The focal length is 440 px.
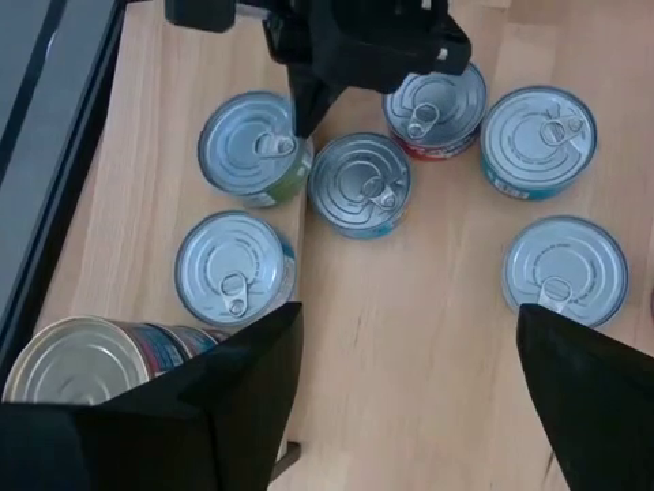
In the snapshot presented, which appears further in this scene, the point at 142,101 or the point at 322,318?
the point at 142,101

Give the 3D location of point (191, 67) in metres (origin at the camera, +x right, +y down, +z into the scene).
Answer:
(-0.122, -0.161, 0.410)

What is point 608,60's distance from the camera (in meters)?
0.355

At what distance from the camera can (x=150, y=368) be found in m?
0.227

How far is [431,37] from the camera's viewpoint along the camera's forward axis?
20.6 centimetres

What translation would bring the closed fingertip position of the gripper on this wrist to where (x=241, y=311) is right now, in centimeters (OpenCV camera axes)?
(-7.9, 2.7, 21.1)

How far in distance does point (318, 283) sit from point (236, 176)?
0.113m

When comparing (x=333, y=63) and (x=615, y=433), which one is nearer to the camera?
(x=615, y=433)

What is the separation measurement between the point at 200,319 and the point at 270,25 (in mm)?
200

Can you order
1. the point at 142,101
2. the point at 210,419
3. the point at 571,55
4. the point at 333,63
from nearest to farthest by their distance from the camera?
the point at 210,419, the point at 333,63, the point at 571,55, the point at 142,101

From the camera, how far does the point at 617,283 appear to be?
293 mm

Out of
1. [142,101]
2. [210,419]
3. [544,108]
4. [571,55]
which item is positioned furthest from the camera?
[142,101]

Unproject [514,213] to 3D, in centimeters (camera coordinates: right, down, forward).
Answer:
(15.4, -2.6, 35.0)

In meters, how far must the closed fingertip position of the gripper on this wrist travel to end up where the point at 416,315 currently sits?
0.257

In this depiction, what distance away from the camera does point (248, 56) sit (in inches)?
15.62

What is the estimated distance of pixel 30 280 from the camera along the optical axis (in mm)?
437

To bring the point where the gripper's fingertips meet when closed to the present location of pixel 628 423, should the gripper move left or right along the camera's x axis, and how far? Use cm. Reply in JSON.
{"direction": "right", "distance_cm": 2.6}

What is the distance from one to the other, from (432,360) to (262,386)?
286 millimetres

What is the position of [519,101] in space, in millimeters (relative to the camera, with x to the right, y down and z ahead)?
(152, -113, 336)

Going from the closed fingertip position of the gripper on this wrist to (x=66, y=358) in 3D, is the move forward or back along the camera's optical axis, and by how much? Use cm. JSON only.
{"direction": "forward", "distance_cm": 12.7}

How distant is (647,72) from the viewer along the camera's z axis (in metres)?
0.344

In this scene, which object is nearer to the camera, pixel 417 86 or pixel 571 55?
pixel 417 86

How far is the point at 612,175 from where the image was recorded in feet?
1.100

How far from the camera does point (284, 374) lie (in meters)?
0.099

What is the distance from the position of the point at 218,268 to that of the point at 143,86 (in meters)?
0.204

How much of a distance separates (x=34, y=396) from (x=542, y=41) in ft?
1.464

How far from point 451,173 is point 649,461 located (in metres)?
0.331
